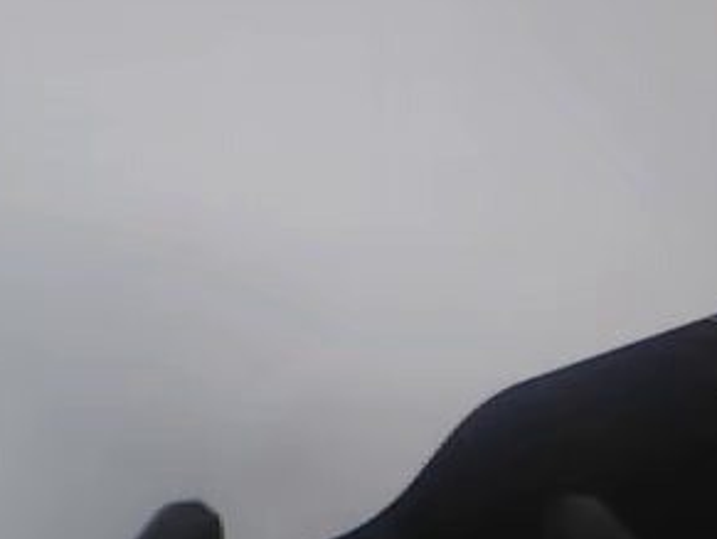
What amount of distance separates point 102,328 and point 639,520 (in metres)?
0.484

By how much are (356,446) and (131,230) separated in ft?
0.277

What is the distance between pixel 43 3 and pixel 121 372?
9.6 cm

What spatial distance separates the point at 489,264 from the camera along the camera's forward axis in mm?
336

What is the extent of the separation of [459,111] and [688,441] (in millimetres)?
497

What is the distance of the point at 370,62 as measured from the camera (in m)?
0.325

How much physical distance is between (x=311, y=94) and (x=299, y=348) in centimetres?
6.8

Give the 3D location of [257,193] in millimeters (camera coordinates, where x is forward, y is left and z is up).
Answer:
(321, 27, 20)

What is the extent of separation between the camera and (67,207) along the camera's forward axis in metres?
0.311

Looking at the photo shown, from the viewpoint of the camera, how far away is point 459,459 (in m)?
0.346

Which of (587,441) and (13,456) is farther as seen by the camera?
(587,441)

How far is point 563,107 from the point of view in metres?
0.337

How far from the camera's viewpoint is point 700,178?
0.347 metres

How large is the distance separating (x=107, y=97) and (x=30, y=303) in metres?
0.057

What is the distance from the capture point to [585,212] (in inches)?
13.41

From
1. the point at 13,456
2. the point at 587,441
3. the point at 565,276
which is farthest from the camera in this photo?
the point at 587,441

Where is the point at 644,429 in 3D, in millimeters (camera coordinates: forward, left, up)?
(761, -179, -100)

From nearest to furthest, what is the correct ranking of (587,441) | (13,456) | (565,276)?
1. (13,456)
2. (565,276)
3. (587,441)

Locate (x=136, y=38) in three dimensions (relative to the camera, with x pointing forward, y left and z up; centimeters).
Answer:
(31.2, 5.7, 6.0)

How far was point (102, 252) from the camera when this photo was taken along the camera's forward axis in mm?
314

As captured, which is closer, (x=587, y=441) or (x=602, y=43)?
(x=602, y=43)

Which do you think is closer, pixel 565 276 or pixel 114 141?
pixel 114 141

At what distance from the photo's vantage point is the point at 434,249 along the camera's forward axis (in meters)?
0.332
